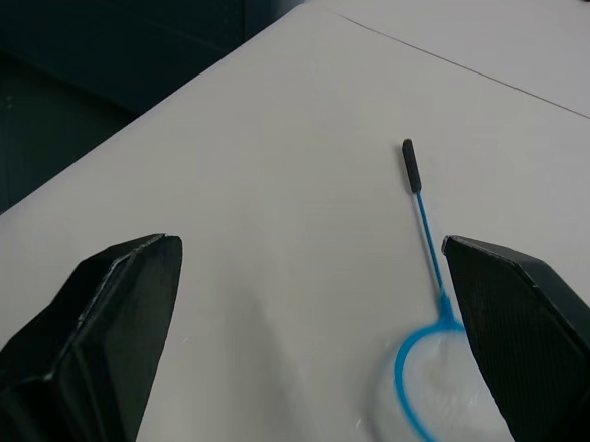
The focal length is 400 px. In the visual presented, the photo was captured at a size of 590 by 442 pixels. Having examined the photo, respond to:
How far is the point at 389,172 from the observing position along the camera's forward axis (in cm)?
22.2

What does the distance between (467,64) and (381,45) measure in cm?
7.0

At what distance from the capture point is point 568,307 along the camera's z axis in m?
0.062

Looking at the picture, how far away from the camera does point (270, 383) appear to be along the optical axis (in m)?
0.150

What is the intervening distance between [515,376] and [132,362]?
0.070m

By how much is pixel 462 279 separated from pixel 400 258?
0.309ft

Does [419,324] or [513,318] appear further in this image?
[419,324]

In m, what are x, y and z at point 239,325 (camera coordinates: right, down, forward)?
(-0.023, 0.043, 0.161)

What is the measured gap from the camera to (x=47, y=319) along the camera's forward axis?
61mm

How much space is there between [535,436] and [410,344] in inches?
3.74

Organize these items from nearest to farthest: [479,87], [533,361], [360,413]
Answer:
[533,361] < [360,413] < [479,87]

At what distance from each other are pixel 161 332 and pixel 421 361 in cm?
11.1

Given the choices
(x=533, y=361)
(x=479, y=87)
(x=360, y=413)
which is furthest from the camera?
(x=479, y=87)

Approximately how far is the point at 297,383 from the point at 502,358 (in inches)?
3.66

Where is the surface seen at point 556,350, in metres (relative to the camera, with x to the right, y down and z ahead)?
(0.041, 0.021, 0.060)

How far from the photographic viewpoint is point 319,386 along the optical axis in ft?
0.494

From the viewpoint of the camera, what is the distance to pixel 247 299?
0.552 feet

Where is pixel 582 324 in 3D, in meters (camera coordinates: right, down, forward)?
(0.045, 0.016, 0.059)

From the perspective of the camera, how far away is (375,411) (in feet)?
0.481

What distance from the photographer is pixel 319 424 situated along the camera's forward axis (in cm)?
14.3

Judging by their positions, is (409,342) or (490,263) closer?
(490,263)

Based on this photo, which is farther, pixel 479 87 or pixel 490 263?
pixel 479 87

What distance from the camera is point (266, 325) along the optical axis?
0.163 m
